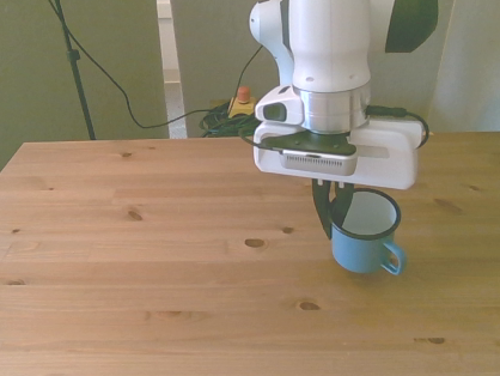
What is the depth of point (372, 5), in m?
0.531
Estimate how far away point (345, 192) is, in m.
0.589
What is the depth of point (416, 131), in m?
0.518
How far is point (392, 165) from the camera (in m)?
0.535
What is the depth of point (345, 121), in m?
0.515
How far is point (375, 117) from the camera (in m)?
0.532
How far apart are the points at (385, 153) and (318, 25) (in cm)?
16.7
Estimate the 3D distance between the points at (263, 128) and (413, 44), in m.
0.199
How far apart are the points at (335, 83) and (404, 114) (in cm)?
8.7
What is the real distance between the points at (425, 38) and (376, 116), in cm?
11.5
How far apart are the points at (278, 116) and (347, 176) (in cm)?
11.1
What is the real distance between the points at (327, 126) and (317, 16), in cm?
11.9
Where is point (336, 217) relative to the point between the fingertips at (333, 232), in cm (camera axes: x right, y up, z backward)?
-0.2, 2.4, 2.9
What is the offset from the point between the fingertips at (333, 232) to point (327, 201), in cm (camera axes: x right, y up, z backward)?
-1.5, 4.5, 3.4
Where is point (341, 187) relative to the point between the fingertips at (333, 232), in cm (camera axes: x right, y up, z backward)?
-0.1, 6.4, 5.5
